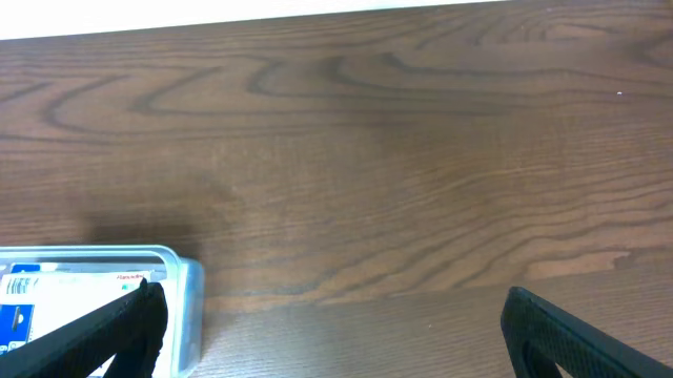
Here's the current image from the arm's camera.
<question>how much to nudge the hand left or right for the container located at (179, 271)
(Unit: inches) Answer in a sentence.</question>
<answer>Lining my fingers up with the container located at (179, 271) takes a sideways move of 5.6 inches to the left.</answer>
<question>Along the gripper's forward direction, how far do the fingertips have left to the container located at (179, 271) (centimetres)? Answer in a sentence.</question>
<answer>Moving straight along its axis, the tool tip reaches the level of the container located at (179, 271) after 18.0 centimetres.</answer>
